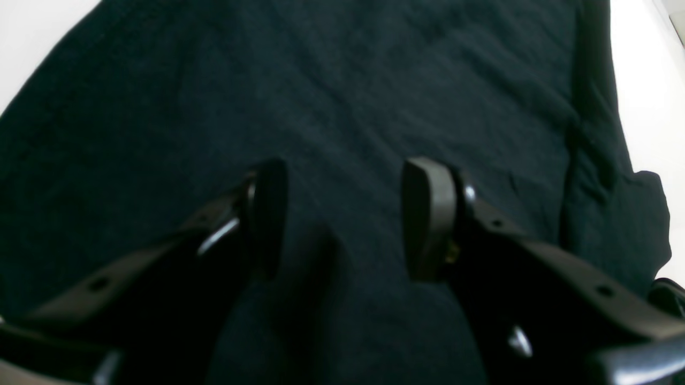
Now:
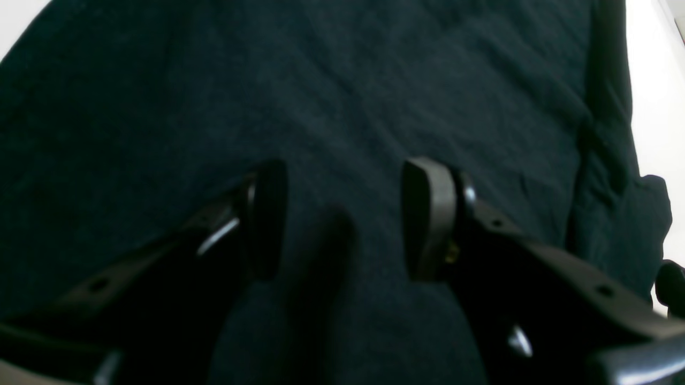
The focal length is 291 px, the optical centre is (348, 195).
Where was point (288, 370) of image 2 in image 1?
[290, 358]
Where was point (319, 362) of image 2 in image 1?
[320, 351]
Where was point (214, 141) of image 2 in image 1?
[219, 150]
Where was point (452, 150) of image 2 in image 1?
[441, 152]
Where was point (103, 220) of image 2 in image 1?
[124, 221]
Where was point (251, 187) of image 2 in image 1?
[251, 186]
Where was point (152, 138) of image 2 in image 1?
[165, 149]
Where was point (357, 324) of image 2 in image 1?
[355, 316]
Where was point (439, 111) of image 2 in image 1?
[427, 117]
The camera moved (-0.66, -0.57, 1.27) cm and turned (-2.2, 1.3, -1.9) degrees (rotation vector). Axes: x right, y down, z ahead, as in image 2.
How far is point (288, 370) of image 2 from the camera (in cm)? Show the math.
Same point in image 1: (290, 358)
Lens distortion: small
Corrected for the turn = (290, 358) rotated by (2.2, -1.3, 1.9) degrees = (279, 342)
Shift in y = 342 − 370 = -28 px
Pixels from centre = 342 − 195 = 147 px
Depth = (focal length × move down − pixels from centre × move ahead) ÷ shift = (291 × (-0.57) − 147 × 1.27) ÷ (-28) = (-165.87 − 186.69) ÷ (-28) = -352.56 ÷ (-28) = 12.6 cm
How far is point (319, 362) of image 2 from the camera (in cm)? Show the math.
Same point in image 1: (320, 351)
Lens distortion: small
Corrected for the turn = (320, 351) rotated by (2.2, -1.3, 1.9) degrees = (309, 336)
Shift in y = 336 − 362 = -26 px
Pixels from centre = 336 − 195 = 141 px
Depth = (focal length × move down − pixels from centre × move ahead) ÷ shift = (291 × (-0.57) − 141 × 1.27) ÷ (-26) = (-165.87 − 179.07) ÷ (-26) = -344.94 ÷ (-26) = 13.3 cm
